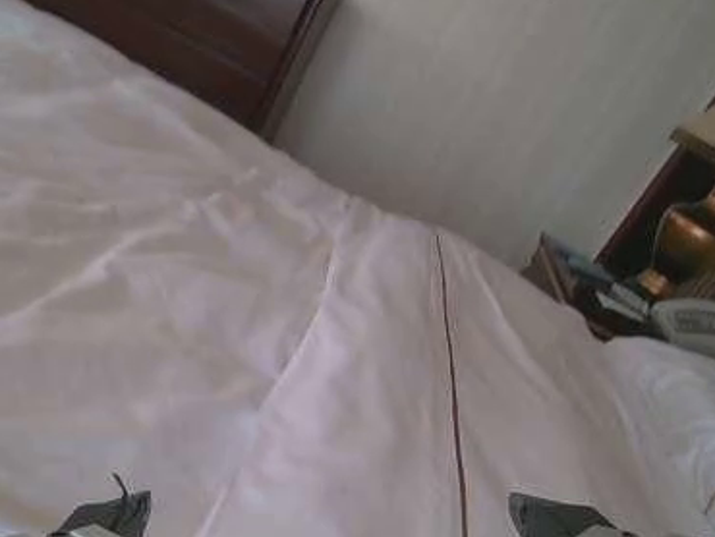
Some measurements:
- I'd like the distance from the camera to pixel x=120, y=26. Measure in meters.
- 2.984 meters.
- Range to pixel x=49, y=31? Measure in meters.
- 1.395 meters.
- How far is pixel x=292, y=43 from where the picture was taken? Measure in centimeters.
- 296.1 centimeters.
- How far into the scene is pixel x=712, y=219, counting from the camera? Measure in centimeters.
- 217.3 centimeters.
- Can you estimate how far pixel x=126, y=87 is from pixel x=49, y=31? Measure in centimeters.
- 19.5 centimeters.
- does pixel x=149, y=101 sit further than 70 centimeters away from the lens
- Yes.
